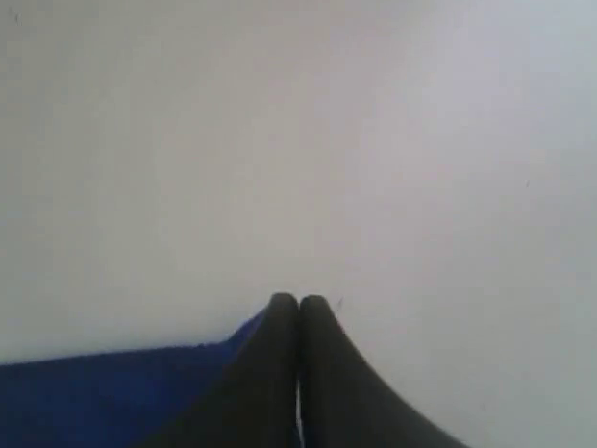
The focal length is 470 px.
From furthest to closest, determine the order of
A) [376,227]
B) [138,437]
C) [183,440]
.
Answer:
[376,227] → [138,437] → [183,440]

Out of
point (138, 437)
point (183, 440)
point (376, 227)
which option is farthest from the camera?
point (376, 227)

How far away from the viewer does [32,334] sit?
215 mm

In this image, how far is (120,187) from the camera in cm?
24.3

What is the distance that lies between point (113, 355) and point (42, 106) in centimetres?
14.1

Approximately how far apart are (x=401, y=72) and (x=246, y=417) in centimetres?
25.1

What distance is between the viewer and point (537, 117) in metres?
0.27

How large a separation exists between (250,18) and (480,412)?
0.811 ft

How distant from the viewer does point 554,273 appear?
0.786 feet

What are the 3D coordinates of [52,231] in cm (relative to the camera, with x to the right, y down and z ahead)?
(-12.0, 0.3, 23.3)

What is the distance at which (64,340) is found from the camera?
0.21 meters

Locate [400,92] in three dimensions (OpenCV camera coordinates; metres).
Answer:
(0.059, -0.076, 0.274)

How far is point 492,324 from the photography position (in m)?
0.23

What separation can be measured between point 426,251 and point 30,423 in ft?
0.64

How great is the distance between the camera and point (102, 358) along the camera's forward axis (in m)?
0.21

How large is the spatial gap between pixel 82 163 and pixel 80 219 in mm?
31

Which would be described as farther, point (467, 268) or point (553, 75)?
point (553, 75)

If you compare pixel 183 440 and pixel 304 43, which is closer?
pixel 183 440

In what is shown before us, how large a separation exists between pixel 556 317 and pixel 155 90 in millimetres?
239

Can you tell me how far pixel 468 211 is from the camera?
0.25m

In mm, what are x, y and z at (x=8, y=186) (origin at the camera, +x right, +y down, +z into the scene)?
(-146, -19, 239)

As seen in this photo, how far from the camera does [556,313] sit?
23.3 cm

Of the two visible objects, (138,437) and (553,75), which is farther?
(553,75)
